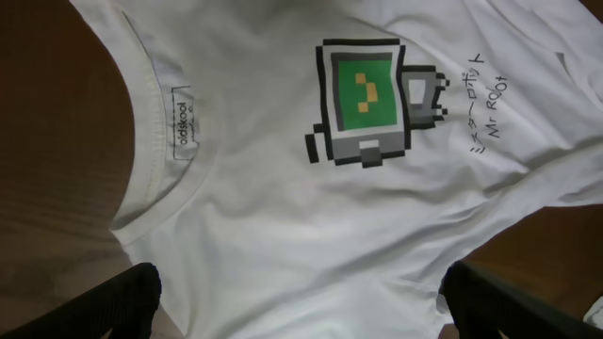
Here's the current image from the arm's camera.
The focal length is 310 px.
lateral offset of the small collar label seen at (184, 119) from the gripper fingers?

Left: 9.2 cm.

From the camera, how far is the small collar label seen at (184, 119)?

About 23.5 cm.

